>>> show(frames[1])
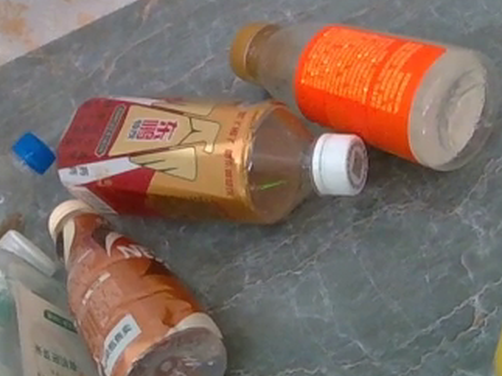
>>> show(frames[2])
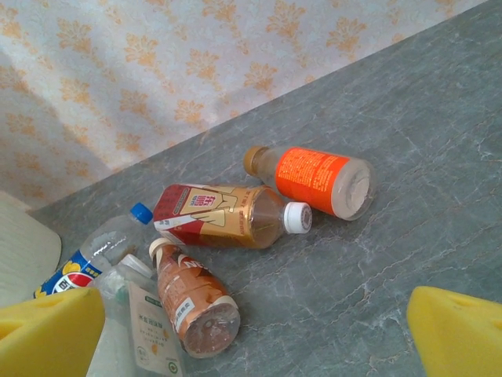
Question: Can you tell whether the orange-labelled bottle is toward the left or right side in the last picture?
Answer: Right

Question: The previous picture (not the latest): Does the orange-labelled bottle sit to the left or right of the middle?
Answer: Right

